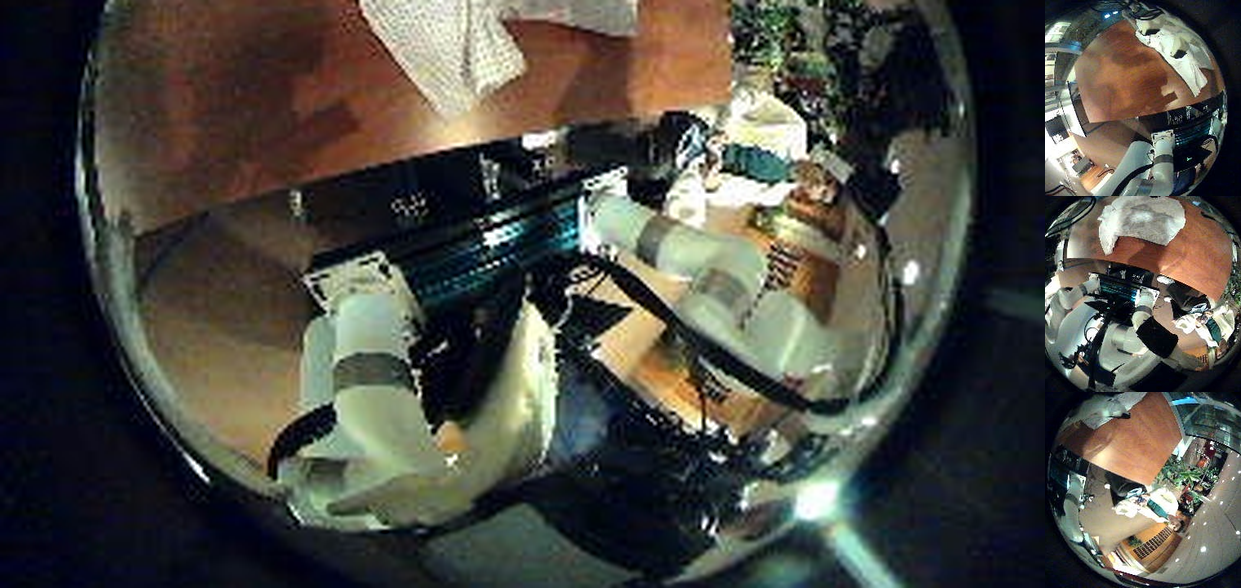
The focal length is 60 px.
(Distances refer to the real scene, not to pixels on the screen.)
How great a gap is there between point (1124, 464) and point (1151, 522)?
5.040 meters

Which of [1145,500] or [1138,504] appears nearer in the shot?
[1138,504]

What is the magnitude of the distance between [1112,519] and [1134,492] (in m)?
1.727

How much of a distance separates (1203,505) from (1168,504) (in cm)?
590.1

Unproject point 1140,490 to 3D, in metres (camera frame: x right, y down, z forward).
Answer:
(-0.025, 0.006, 0.753)

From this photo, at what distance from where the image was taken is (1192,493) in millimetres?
3589

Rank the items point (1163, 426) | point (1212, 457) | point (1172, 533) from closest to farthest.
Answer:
1. point (1163, 426)
2. point (1212, 457)
3. point (1172, 533)

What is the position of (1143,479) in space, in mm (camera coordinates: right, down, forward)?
(2, -79, 478)

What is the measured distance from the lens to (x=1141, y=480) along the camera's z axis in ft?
1.558

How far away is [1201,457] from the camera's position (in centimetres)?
263.2

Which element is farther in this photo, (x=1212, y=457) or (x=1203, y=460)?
(x=1203, y=460)

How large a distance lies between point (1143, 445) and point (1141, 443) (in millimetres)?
19

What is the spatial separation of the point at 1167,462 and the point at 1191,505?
22.786 ft

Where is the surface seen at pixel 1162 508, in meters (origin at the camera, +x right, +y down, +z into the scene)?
(0.279, 0.276, 0.858)

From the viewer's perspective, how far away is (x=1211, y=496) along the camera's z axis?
3.234m

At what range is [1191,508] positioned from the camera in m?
5.438

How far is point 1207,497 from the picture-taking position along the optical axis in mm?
3532

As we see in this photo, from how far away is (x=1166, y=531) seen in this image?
4915 mm

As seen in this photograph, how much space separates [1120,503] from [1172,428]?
0.871m

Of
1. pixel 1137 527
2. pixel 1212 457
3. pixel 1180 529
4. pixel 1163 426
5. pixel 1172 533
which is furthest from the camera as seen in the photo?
pixel 1172 533

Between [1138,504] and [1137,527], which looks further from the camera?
[1137,527]

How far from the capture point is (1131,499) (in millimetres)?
702

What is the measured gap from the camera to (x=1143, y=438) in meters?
0.278
